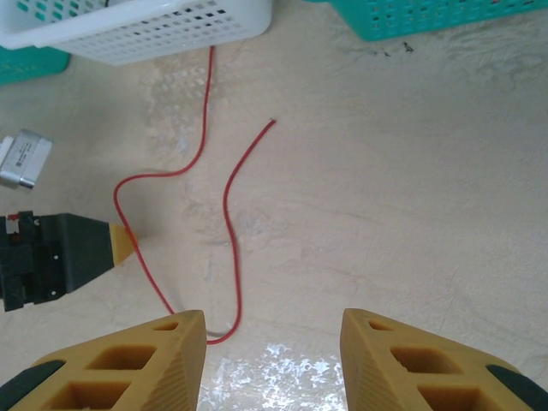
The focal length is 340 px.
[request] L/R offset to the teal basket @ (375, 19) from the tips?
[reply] Roughly 2.7 in right.
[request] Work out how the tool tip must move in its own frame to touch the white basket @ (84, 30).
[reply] About 5.7 in left, 3.0 in up and 8.4 in forward.
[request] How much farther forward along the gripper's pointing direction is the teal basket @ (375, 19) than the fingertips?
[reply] About 7.8 in along the axis.
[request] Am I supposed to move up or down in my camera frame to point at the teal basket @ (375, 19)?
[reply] Nudge it up.
